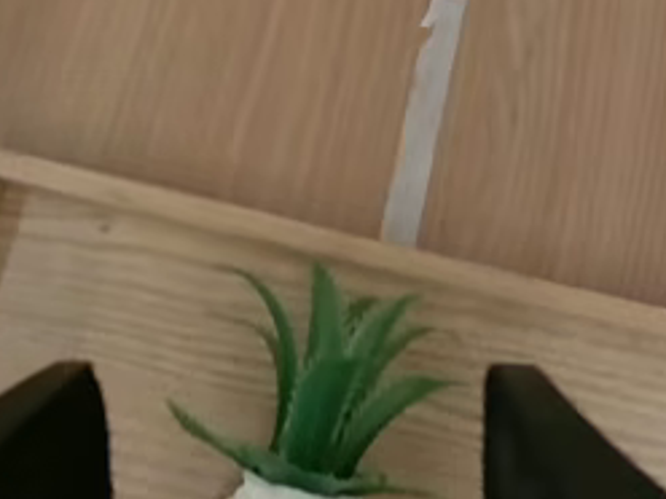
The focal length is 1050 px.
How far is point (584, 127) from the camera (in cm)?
34.9
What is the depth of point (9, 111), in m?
0.340
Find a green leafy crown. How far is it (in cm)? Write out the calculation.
Location: (337, 401)
Opposite edges: (270, 481), (347, 304)
Size in pixels = √((347 − 270)² + (481 − 304)²) = 193 px
True size ≈ 4.8 cm
Depth = focal length × true size / size in pixels = 1050 × 4.8 / 193 = 26.1 cm
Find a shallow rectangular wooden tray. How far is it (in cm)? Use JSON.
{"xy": [63, 261], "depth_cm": 32.0}
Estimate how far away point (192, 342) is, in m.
0.316
